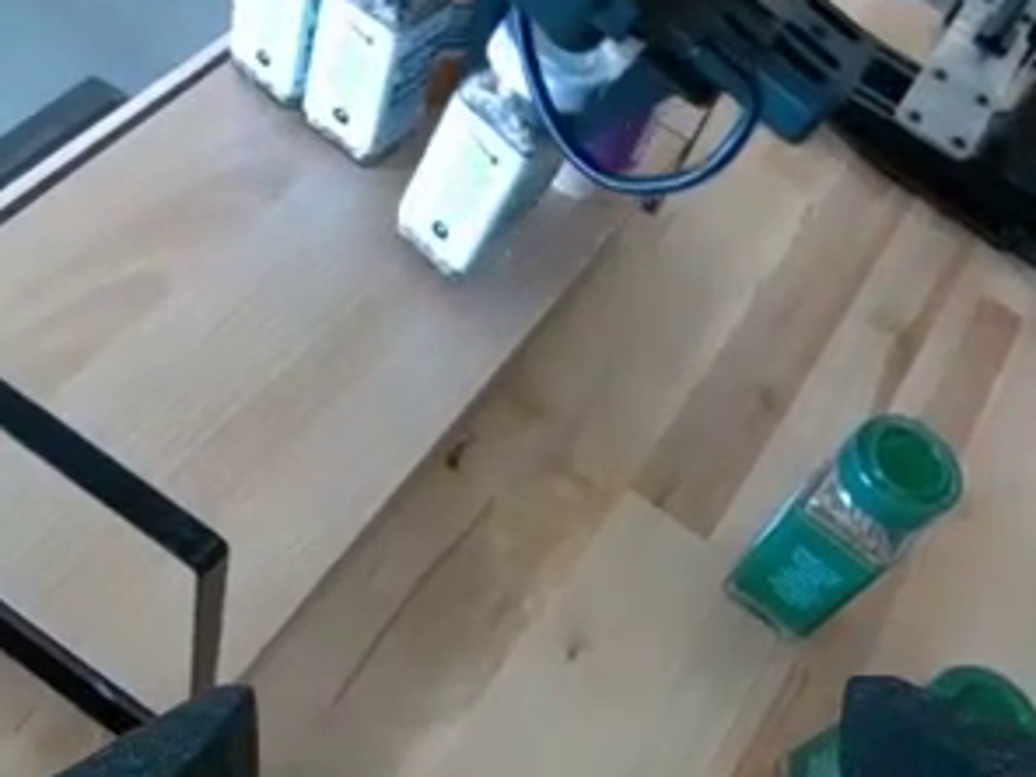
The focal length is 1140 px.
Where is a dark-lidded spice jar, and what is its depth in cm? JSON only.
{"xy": [883, 491], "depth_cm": 41.6}
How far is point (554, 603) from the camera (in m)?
0.484
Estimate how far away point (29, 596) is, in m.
0.386
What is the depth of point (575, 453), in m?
0.526
